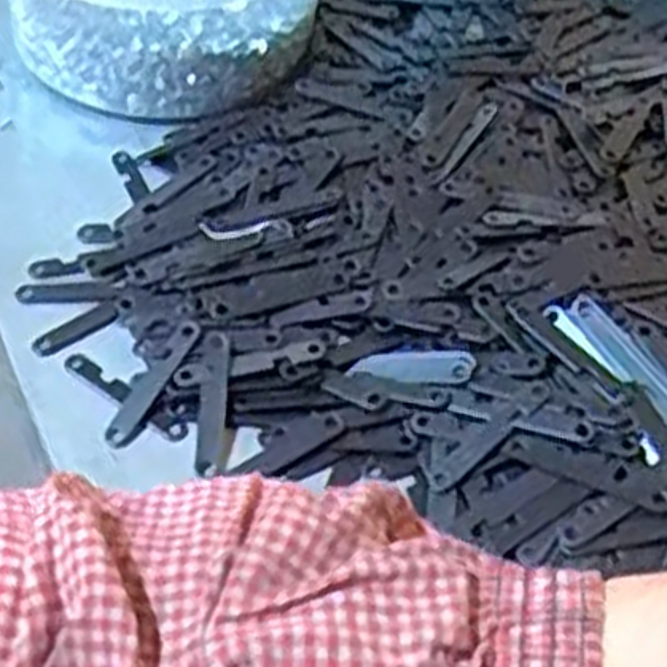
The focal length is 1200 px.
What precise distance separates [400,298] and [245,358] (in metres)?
0.064

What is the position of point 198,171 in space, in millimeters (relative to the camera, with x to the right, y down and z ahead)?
(-55, -67, 487)

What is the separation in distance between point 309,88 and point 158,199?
0.299 feet

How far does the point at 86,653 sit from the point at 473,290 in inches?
8.41

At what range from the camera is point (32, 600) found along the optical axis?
283mm

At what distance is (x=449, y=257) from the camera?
44.9 centimetres

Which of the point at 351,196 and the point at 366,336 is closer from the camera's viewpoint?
the point at 366,336

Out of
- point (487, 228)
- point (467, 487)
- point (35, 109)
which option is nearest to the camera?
point (467, 487)

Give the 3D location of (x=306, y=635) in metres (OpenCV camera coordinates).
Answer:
(-0.006, 0.065, 0.266)

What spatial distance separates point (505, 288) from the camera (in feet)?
1.438

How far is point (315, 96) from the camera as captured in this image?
0.515 meters

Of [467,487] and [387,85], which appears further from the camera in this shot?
[387,85]

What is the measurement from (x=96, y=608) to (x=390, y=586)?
68mm

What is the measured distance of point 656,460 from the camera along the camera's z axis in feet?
1.298

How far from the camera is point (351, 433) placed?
405mm

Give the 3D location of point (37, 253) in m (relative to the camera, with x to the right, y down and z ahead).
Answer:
(-0.114, -0.031, 0.454)

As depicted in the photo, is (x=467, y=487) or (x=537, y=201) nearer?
(x=467, y=487)

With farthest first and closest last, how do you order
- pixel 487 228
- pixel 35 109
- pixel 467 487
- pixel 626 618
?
pixel 35 109 > pixel 487 228 > pixel 467 487 > pixel 626 618

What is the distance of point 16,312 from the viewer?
433mm

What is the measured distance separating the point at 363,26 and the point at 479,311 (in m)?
0.195

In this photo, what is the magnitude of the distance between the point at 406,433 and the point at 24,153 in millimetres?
209

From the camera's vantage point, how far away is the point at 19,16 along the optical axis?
20.20 inches

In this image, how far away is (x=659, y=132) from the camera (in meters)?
0.516
